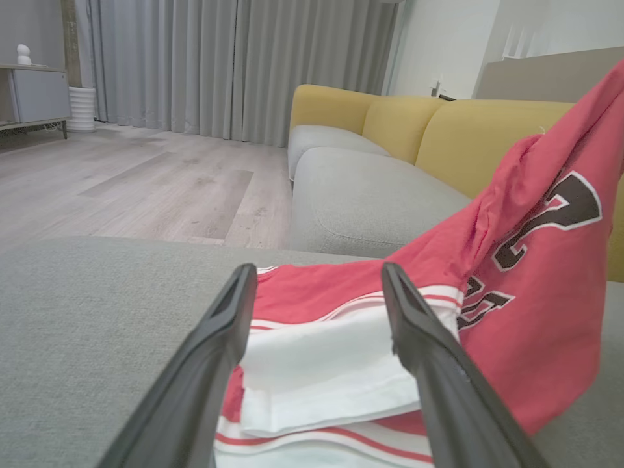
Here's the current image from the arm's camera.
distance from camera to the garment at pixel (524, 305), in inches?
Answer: 7 in.
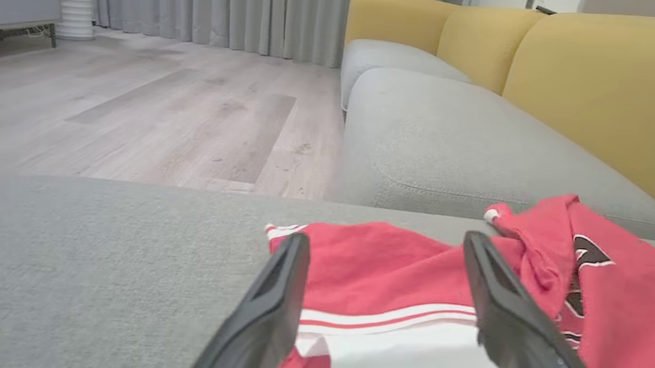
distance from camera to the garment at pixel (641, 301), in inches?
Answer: 9 in.
